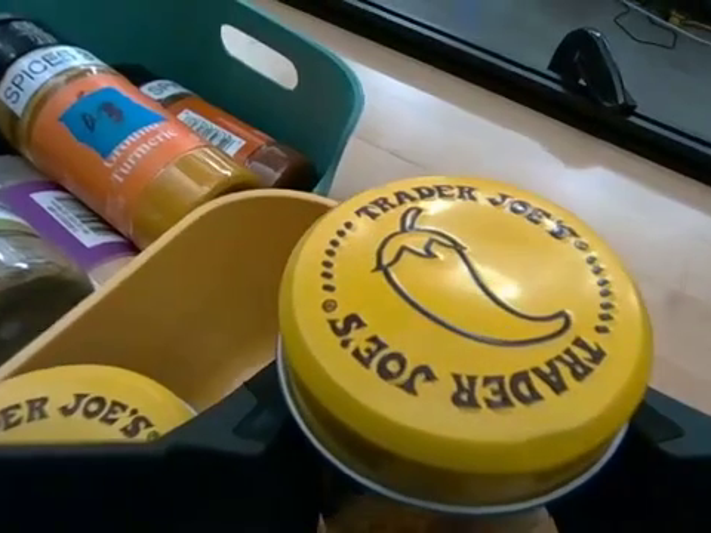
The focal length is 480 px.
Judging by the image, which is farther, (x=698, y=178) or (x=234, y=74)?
(x=698, y=178)

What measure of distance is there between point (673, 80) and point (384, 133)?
91.97 inches

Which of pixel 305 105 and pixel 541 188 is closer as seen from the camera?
pixel 305 105

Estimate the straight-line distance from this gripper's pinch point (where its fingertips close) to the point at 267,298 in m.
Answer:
0.08

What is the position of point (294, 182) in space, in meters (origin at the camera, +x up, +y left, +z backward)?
(0.035, 0.025, -0.204)

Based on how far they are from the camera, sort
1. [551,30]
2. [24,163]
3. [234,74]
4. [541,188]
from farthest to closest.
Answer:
1. [551,30]
2. [541,188]
3. [234,74]
4. [24,163]

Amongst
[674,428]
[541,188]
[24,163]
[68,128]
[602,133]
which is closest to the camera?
[674,428]

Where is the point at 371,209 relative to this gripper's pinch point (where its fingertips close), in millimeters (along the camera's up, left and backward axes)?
(28, 15, 32)

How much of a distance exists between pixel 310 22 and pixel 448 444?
14.36 inches

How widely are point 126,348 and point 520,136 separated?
26.5 cm

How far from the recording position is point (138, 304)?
13.0cm

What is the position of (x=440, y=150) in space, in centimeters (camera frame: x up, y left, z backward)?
(7.1, -5.2, -29.2)

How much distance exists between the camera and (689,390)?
8.48 inches

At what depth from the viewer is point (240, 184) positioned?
0.17 m

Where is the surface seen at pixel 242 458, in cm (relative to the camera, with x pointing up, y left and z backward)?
(-2.0, 1.2, -5.1)

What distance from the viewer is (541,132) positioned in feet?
1.02

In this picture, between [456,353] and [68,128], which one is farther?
[68,128]

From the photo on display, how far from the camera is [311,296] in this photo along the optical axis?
0.07 metres

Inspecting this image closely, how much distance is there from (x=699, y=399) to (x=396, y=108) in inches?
9.18

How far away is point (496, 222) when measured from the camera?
7.4 cm

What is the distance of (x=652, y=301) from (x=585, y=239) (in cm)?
20.9

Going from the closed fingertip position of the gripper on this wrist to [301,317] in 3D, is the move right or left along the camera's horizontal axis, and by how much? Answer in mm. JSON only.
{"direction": "left", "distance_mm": 24}

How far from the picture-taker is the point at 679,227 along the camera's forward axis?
274mm

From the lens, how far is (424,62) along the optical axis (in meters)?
0.34

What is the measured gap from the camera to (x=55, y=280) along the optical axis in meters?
0.13

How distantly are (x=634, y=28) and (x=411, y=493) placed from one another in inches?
112.52

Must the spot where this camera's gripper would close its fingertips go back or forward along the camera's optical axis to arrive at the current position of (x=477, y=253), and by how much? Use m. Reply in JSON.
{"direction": "back", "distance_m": 0.038}
